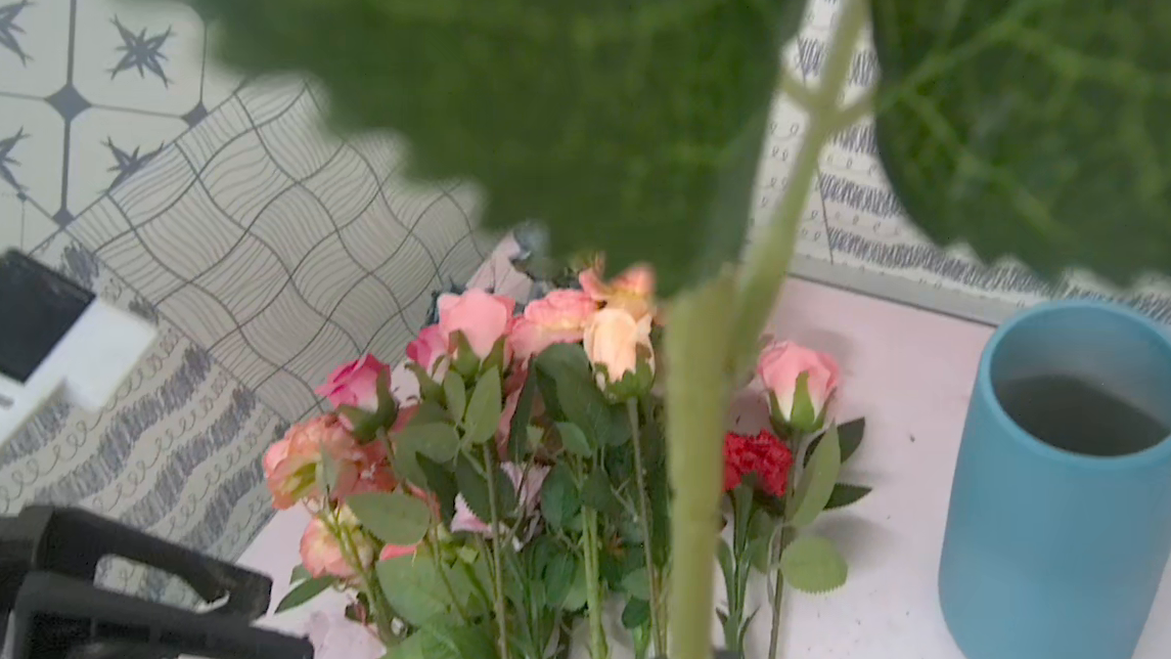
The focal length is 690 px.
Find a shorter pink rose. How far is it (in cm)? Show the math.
Pixel: (802, 374)
Edge pixels: (757, 372), (832, 398)
Span in pixels = sqrt((832 - 757)^2 + (398 - 372)^2) = 79 px
True span: about 5.5 cm
Depth = focal length * true span / span in pixels = 690 * 5.5 / 79 = 48.0 cm
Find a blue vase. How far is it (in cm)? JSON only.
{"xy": [1088, 403], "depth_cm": 28.0}
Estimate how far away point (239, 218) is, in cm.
58.3
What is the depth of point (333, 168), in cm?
64.2
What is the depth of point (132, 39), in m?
0.50
